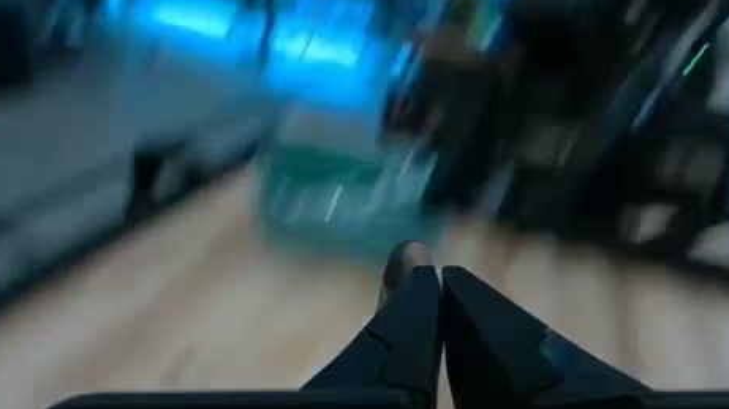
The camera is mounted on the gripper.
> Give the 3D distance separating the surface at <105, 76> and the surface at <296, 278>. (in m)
3.51 metres
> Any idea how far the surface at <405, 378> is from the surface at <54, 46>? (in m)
4.20 metres
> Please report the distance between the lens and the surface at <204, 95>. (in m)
3.39 metres
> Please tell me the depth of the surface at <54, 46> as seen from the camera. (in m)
3.53 metres
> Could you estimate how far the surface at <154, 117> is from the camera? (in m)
2.96 metres
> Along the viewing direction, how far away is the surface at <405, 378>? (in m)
0.06 metres
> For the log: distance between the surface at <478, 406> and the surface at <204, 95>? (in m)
3.55 metres
